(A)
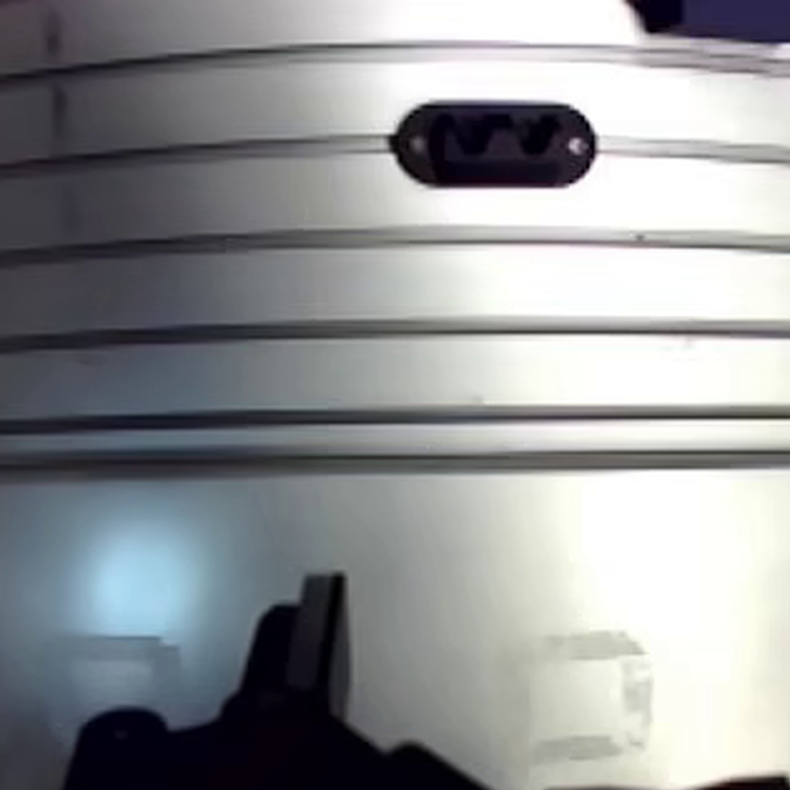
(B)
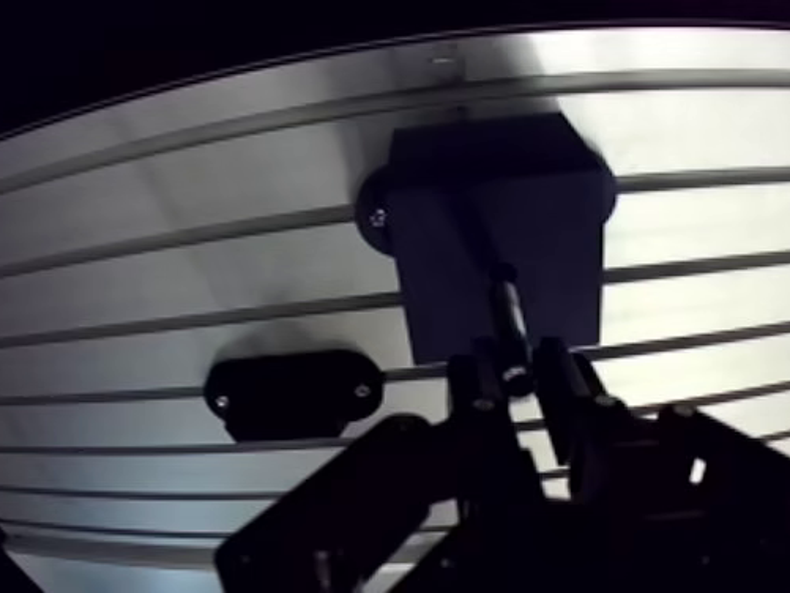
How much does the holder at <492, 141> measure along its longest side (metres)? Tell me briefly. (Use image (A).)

The real-world length of the holder at <492, 141> comes to approximately 0.107 metres.

